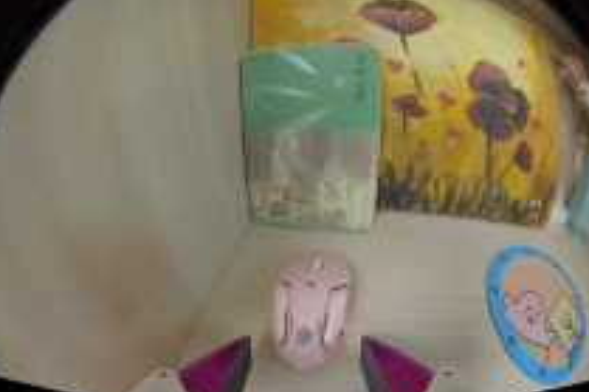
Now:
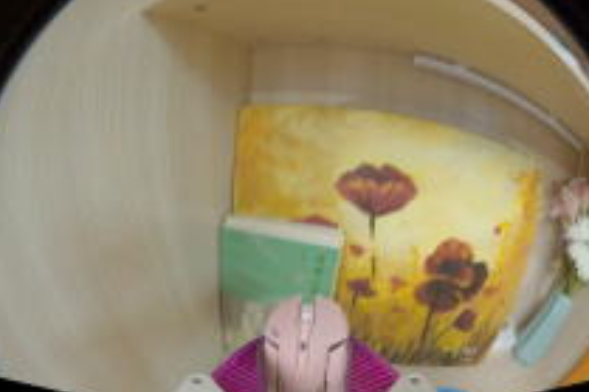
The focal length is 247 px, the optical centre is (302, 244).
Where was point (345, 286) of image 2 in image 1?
[391, 105]
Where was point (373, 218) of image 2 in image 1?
[403, 36]
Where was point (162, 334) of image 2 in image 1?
[164, 135]
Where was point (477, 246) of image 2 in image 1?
[510, 73]
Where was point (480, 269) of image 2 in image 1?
[520, 97]
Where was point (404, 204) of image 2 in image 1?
[429, 26]
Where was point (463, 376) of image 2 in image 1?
[535, 238]
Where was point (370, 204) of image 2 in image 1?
[397, 25]
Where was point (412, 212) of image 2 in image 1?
[439, 33]
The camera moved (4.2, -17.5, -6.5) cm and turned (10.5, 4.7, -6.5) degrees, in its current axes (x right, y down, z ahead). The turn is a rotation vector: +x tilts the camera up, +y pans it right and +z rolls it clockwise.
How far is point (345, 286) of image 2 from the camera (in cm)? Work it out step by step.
Match in image 1: (391, 105)
Lens distortion: too large to triangulate
Depth by eye ≈ 36.3 cm
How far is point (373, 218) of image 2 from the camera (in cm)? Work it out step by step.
Match in image 1: (403, 36)
Lens distortion: too large to triangulate
Depth by eye ≈ 32.5 cm
